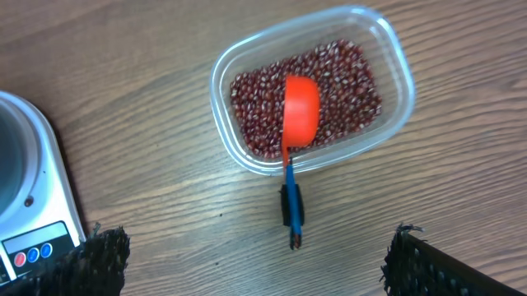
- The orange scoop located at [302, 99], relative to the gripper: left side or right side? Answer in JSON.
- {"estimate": "right"}
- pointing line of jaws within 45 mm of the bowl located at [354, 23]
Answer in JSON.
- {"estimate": false}
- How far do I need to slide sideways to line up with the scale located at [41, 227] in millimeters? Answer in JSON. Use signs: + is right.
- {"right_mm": -222}
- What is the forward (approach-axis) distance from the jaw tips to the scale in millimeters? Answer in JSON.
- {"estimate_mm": 136}
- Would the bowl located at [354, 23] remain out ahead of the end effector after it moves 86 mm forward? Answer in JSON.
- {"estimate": true}
